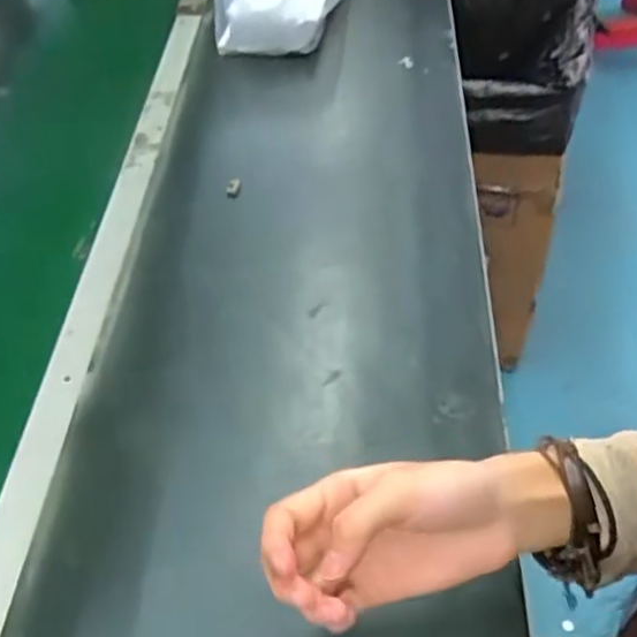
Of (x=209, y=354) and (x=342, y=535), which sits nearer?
(x=342, y=535)

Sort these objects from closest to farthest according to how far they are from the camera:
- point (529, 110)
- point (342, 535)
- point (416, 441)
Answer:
1. point (342, 535)
2. point (416, 441)
3. point (529, 110)

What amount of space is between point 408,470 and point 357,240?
336 mm

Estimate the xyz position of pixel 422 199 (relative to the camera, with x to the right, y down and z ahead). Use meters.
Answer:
(0.092, -0.106, 0.695)

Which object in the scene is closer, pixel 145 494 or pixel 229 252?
pixel 145 494

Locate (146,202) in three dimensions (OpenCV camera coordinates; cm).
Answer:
(-16.0, -10.8, 69.5)

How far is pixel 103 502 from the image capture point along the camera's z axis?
0.470 m

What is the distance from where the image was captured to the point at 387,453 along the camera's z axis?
1.702 feet

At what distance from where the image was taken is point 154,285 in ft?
2.077

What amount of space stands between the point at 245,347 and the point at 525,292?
830 mm

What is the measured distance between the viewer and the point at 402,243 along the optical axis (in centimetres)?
66.1

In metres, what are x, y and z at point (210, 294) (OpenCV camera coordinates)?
(-0.092, -0.020, 0.632)

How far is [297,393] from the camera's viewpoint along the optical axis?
54.5 centimetres

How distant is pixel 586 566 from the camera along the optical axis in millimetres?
392

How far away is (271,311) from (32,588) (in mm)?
277

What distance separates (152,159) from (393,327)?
1.051 feet

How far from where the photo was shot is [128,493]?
0.477m

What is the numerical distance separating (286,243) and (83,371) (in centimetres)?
21.8

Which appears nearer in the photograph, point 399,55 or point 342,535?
point 342,535

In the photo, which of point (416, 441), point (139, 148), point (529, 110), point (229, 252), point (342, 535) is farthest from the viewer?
point (529, 110)

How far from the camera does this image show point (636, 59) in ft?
7.502

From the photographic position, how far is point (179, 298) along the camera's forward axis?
62.1 cm

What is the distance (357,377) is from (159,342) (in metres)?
0.154
